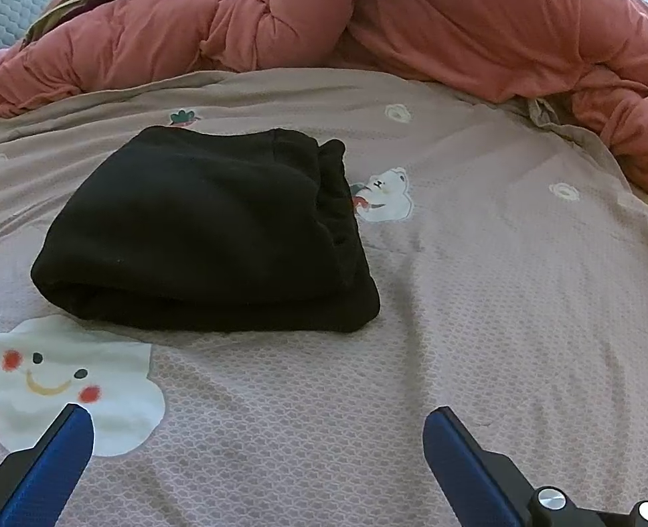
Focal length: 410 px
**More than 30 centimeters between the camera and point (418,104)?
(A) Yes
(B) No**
A

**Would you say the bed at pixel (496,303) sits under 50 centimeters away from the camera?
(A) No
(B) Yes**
B

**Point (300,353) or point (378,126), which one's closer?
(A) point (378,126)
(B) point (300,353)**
B

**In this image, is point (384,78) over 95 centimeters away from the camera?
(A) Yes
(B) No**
B

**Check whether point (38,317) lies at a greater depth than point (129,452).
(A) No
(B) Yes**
B

